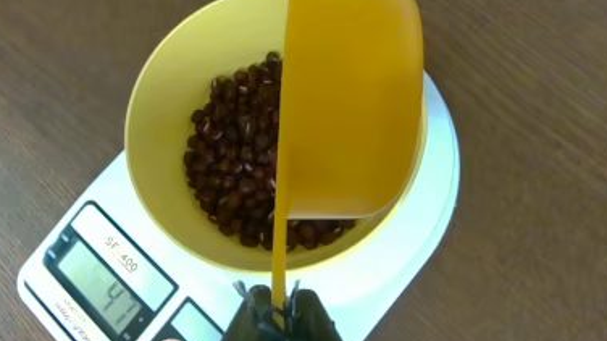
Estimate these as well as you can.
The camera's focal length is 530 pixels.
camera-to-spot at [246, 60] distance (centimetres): 25
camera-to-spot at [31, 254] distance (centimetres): 29
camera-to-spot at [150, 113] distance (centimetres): 22
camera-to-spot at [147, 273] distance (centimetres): 26
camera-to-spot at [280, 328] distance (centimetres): 8
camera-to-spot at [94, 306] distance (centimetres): 26
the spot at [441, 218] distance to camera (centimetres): 25
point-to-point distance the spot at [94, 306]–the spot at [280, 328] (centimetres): 21
